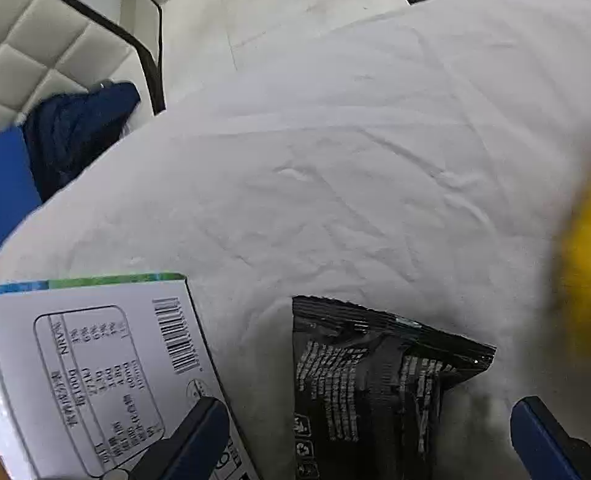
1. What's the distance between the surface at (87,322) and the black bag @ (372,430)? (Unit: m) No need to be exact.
about 0.11 m
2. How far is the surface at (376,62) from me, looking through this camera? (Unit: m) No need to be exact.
about 0.14 m
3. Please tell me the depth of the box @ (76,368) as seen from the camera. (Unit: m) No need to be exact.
about 0.10 m
